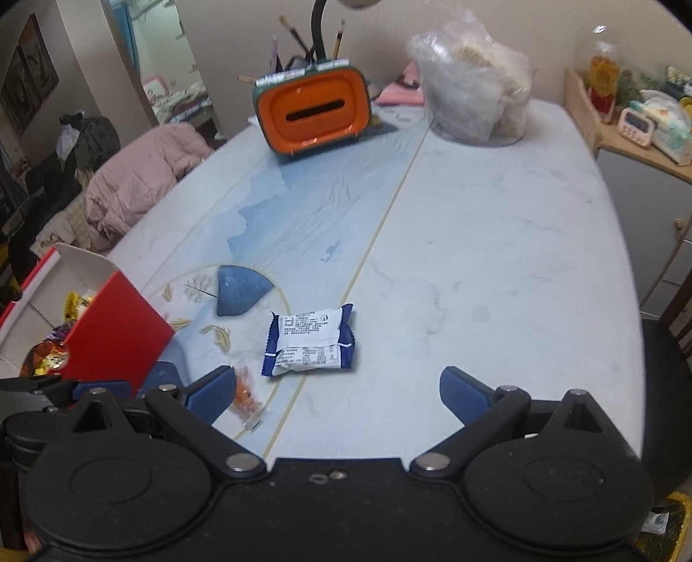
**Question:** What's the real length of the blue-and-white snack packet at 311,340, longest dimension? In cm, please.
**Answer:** 7.9

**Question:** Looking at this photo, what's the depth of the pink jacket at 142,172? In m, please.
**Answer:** 0.891

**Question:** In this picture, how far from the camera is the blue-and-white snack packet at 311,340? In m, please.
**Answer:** 0.276

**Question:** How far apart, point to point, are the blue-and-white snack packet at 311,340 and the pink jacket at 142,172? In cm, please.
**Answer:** 99.9

